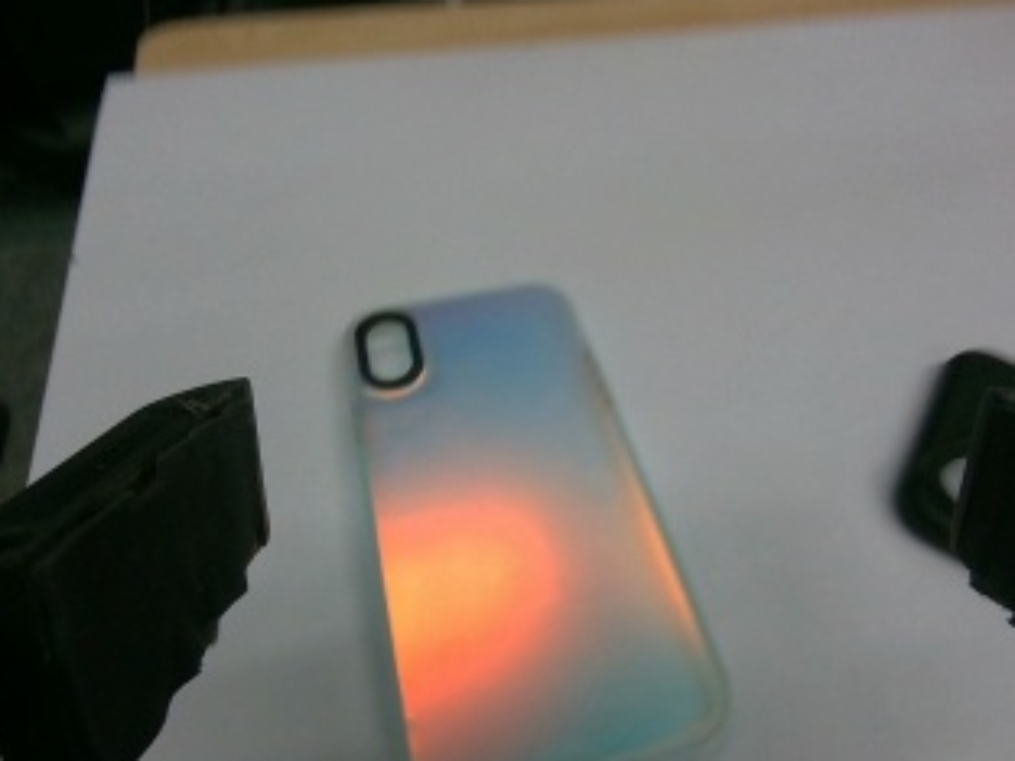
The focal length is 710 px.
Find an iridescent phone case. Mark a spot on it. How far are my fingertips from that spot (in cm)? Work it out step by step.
Where the fingertips would meet: pixel (603, 431), depth ≈ 11.4 cm
Iridescent phone case: pixel (554, 655), depth ≈ 17.2 cm
Ahead = object depth − fingertip depth = 17.2 − 11.4 = 5.8 cm
Right of the fingertips ≈ -0.7 cm
Down from the fingertips ≈ 5.8 cm
Total distance = √(ahead² + right² + down²) = √(5.8² + (-0.7)² + 5.8²) = 8.2 cm
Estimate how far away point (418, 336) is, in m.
0.234
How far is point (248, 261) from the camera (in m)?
0.254
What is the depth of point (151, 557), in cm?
6.7
